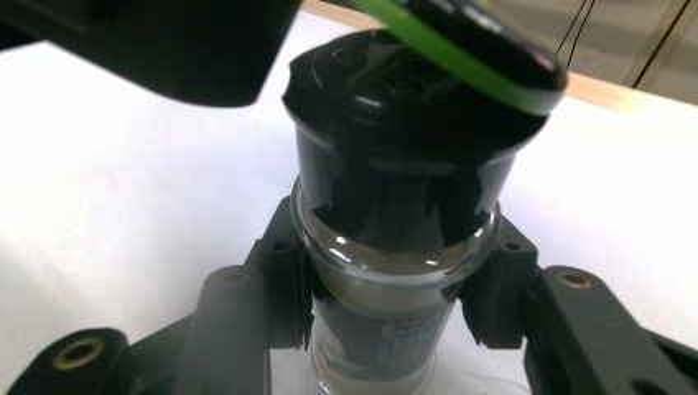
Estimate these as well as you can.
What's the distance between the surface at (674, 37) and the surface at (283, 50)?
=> approx. 125.1 cm
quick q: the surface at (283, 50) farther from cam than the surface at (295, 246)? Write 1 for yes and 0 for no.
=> 1
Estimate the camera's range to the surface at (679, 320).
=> approx. 13.8 cm
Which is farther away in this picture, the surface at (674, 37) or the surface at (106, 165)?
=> the surface at (674, 37)
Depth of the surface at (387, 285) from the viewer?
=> approx. 6.0 cm
